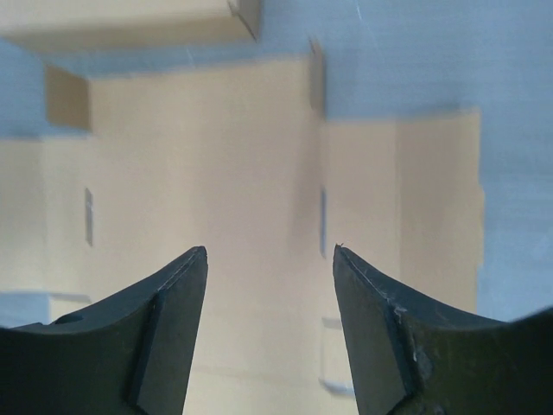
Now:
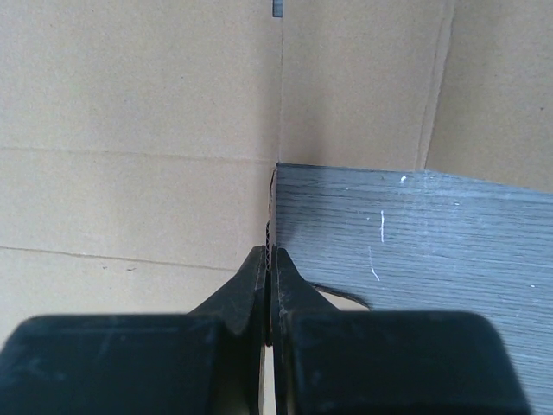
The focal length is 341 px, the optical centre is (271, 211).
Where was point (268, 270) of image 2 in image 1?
on the gripper
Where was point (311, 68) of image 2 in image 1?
[305, 267]
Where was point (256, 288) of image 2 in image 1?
on the gripper
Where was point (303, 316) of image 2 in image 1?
on the gripper
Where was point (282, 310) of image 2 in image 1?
on the gripper
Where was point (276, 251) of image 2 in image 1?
on the gripper
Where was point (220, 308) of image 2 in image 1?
on the gripper
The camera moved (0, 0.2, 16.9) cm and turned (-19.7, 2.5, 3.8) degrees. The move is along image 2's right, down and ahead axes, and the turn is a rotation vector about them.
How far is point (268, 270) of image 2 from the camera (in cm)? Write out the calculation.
Same point in image 1: it moves with the camera, so can't triangulate
Depth by eye ≈ 11.5 cm
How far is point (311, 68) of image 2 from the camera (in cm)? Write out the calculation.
Same point in image 1: (305, 267)
Lens distortion: small
Corrected for the turn = (305, 267) rotated by (19.7, -2.5, -3.8) degrees = (290, 147)
Parallax in y = 147 - 68 = 79 px
Pixels from centre = 147 - 211 = -64 px
Depth = (focal length × move down - pixels from centre × move ahead) / parallax = (341 × 0.2 - (-64) × 16.9) / 79 = (68.2 - (-1081.6)) / 79 = 1149.8 / 79 = 14.6 cm
